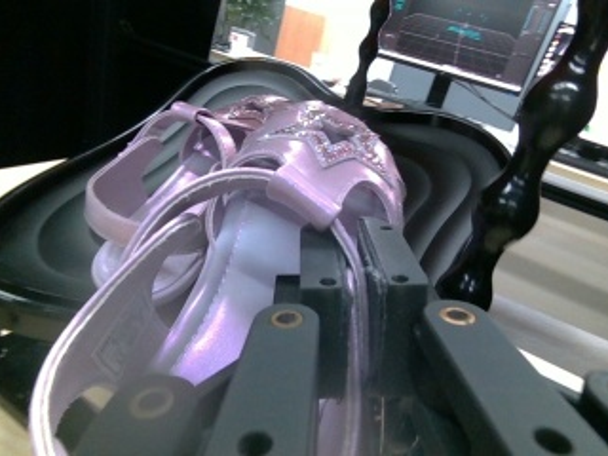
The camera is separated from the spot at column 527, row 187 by 10.5 cm.
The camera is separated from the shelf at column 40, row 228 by 25.3 cm.
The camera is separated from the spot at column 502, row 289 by 149.7 cm.
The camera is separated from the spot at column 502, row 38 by 147.2 cm.
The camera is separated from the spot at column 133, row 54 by 160.7 cm.
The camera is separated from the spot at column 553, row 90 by 9.6 cm.
